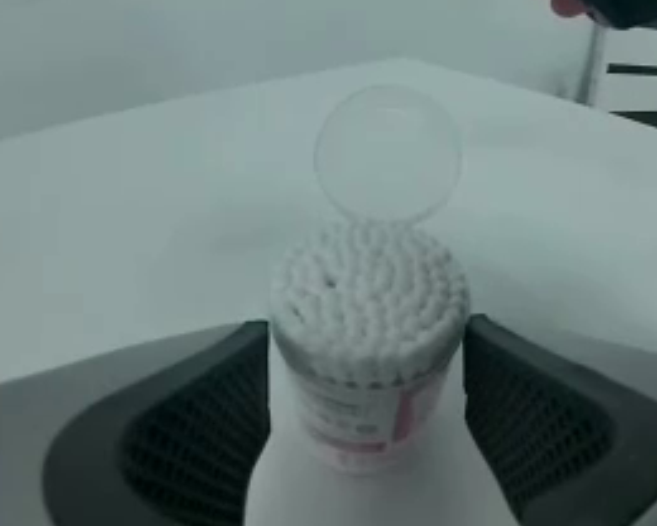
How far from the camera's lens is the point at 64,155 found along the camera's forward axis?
33.8 centimetres

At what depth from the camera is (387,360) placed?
8.7 centimetres

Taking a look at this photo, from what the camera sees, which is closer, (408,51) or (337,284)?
(337,284)

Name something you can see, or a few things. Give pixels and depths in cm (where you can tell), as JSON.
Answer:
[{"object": "white table", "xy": [64, 218], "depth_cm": 26.8}, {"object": "clear round lid", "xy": [387, 155]}, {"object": "cotton swab container", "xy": [367, 332], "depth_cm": 8.9}]

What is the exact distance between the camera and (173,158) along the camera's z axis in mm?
340

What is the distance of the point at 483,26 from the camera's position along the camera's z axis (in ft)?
3.053

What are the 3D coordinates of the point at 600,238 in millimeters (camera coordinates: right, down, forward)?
(202, -6, 251)

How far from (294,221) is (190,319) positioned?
0.103 m

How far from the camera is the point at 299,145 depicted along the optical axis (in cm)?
36.3

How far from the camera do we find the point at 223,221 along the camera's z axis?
10.83 inches

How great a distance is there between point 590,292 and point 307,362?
0.678 ft

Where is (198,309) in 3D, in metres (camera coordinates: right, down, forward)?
(-0.072, 0.028, 0.217)

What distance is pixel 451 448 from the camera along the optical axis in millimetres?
159

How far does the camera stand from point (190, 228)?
0.879ft

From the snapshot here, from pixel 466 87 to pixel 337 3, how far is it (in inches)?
14.94

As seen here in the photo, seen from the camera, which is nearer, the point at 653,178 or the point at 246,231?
the point at 246,231

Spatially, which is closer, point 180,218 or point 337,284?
point 337,284

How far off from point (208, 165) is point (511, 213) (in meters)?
0.261
